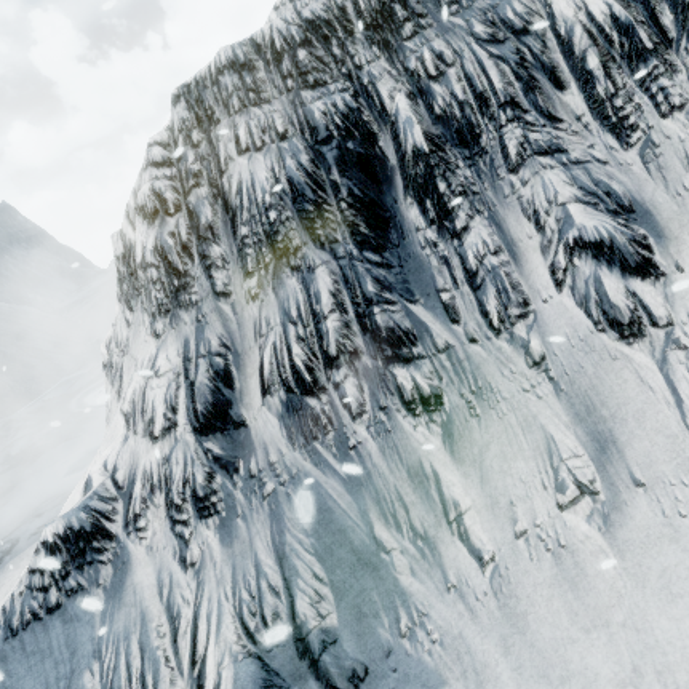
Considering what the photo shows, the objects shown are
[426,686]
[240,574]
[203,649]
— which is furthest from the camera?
[240,574]

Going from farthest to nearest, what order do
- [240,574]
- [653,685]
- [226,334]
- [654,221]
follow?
[226,334] → [654,221] → [240,574] → [653,685]

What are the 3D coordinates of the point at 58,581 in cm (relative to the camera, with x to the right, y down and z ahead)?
(-229, 188, 399)

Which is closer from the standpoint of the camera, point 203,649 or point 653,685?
point 653,685

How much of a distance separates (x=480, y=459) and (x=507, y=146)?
8.88 feet

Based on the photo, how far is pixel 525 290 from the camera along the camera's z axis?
13.9ft

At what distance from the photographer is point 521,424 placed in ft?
12.6

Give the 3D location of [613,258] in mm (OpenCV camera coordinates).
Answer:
(1978, -656, 3964)

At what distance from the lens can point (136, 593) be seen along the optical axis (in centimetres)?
384

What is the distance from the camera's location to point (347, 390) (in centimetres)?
420

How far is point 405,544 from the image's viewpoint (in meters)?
3.67

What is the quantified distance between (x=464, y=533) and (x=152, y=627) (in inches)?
90.3

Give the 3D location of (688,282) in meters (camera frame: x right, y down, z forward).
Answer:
(2.41, -0.45, 3.82)

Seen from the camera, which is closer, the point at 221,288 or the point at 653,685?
the point at 653,685

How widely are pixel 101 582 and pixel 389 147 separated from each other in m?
4.54

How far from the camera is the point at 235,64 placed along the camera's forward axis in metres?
5.29

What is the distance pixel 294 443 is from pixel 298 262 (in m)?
1.60

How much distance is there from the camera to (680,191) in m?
4.06

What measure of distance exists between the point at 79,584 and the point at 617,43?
6257 millimetres

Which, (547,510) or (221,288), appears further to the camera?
(221,288)

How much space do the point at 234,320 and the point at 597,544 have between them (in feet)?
10.8

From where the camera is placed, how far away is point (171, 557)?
13.0 ft

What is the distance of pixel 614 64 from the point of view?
442 centimetres
